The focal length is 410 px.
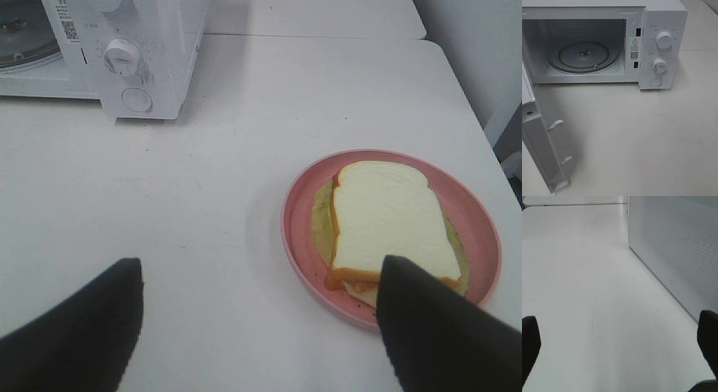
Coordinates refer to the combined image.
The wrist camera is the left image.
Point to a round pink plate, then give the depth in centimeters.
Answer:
[302,232], 41.7 centimeters

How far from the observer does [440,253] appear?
1.159 ft

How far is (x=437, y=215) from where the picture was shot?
37.9cm

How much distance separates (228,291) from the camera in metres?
0.381

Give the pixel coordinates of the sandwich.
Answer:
[391, 219]

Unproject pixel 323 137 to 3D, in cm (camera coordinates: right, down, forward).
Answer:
(8.1, -5.6, 52.5)

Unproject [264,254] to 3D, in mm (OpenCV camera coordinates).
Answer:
(3, 74, 408)

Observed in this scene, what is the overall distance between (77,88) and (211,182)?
19.9 centimetres

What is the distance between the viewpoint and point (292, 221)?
422 mm

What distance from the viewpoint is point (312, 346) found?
1.142 feet

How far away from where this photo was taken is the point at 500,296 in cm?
38.1

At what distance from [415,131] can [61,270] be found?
44.5cm

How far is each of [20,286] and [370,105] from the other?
0.467 m

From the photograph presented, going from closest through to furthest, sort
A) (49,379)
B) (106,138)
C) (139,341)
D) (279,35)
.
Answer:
(49,379) < (139,341) < (106,138) < (279,35)

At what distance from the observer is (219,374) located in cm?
33.3

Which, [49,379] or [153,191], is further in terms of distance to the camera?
[153,191]

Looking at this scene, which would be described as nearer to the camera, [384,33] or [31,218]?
[31,218]

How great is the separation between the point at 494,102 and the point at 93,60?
517 mm

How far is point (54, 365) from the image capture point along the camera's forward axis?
0.070 meters
